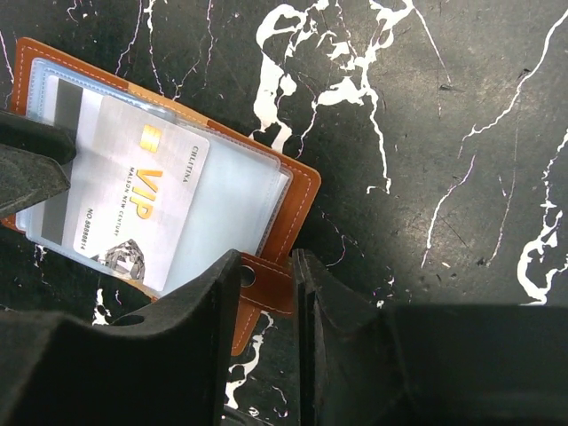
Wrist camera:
Q1. Give me the position of the silver VIP card, taking the gripper's closed fingertip point as the reference, in inches along the camera axes (x right, y down, z forward).
A1. (-2.3, -1.6, 0.5)

